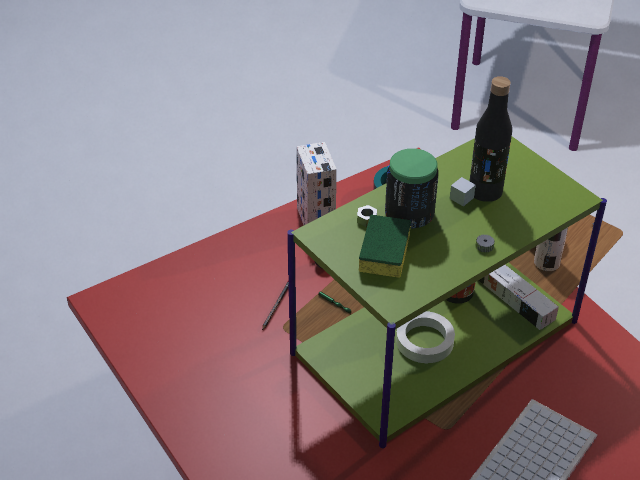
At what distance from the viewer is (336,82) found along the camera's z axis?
12.253ft

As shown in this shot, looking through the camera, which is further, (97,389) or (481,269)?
(97,389)

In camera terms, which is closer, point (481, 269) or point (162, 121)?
point (481, 269)

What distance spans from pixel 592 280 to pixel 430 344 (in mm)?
1147

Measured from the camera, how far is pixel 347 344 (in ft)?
6.746

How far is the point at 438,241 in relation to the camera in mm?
1830

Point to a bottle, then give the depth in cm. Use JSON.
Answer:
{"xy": [492, 144], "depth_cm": 181.6}

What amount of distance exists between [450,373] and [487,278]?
23.8cm

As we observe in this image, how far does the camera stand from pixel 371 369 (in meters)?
2.013

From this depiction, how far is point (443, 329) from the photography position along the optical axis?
6.766 feet

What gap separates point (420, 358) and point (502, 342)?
0.166m

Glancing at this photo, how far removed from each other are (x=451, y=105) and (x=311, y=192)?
1.541 metres

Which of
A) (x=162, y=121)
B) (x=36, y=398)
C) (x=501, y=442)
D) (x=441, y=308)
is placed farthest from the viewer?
(x=162, y=121)

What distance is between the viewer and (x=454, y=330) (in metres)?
2.082

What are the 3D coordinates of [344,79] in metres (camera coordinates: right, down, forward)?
(0.084, -0.548, 3.747)

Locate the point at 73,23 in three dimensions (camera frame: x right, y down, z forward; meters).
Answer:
(-0.896, -0.787, 3.993)

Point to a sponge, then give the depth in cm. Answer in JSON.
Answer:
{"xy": [384, 246], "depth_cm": 177.3}

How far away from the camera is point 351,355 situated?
6.682 ft

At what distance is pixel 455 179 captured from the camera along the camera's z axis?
1.946 meters
